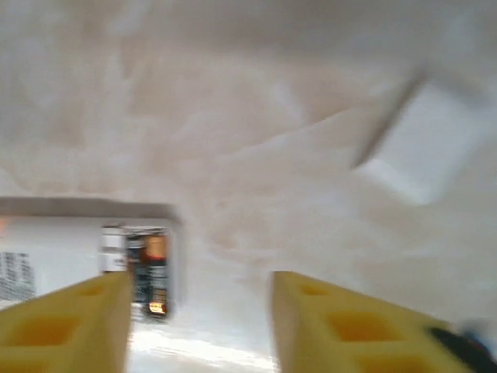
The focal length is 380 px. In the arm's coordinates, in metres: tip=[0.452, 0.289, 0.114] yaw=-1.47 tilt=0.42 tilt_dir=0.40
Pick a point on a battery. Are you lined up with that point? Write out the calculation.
Battery: at (155, 241)
Spot straight below the gripper: (226, 208)
Gap right in the image: about -0.034 m
Gap up in the image: about -0.015 m
Image right, in the arm's axes = (cos(yaw), sin(yaw)) = (cos(-1.47), sin(-1.47)) = (0.101, -0.995)
Image up, in the arm's axes = (-sin(yaw), cos(yaw)) = (0.995, 0.101)
Move = gap right * image right + gap up * image up = -0.034 * (0.101, -0.995) + (-0.015) * (0.995, 0.101) = (-0.018, 0.032) m
Target = tip + move = (0.452, 0.289) + (-0.018, 0.032) = (0.434, 0.321) m
Distance to move = sqrt((-0.018)^2 + 0.032^2) = 0.037 m
Lined up (within 0.02 m)? 0.037 >= 0.02, so no
